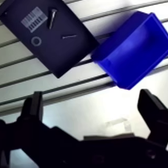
Question: Estimate the distance from the camera to the thin screw at 69,36. (Unit: cm)
Answer: Depth: 44.1 centimetres.

Question: How much distance separates the camera from the small washer at 37,41? (Unit: cm)
Answer: Depth: 44.7 centimetres.

Question: Say the depth of the blue bin at 134,50. (Unit: cm)
Answer: It's 46.6 centimetres away.

